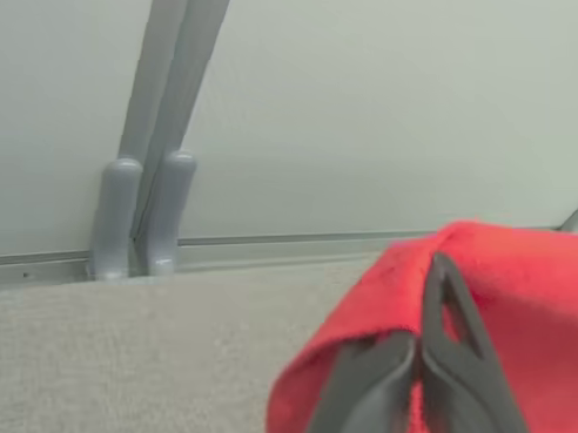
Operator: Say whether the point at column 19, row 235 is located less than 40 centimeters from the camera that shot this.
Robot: no
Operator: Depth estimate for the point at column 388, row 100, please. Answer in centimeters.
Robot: 77.1
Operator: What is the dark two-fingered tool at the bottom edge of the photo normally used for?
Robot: Gripping and picking things up
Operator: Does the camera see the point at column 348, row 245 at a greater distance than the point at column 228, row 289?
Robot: yes
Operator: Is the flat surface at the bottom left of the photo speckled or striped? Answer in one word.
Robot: Speckled
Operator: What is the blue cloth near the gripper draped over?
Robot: The cloth is red, not blue.
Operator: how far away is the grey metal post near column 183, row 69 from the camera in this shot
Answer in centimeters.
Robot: 63.9
